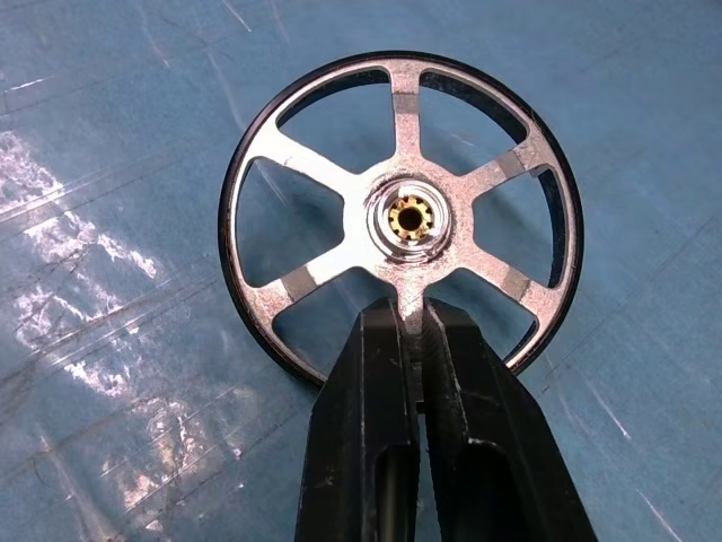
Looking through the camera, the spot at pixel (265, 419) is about 10.6 cm away.
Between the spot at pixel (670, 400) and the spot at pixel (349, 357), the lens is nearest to the spot at pixel (349, 357).
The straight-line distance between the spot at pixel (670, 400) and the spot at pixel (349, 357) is 11.2 cm.
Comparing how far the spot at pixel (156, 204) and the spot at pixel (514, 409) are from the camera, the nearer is the spot at pixel (514, 409).
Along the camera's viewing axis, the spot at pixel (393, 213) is 9.9 cm out.
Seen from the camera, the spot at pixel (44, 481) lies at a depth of 9.3 cm.
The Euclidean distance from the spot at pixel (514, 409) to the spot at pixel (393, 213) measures 5.0 cm.
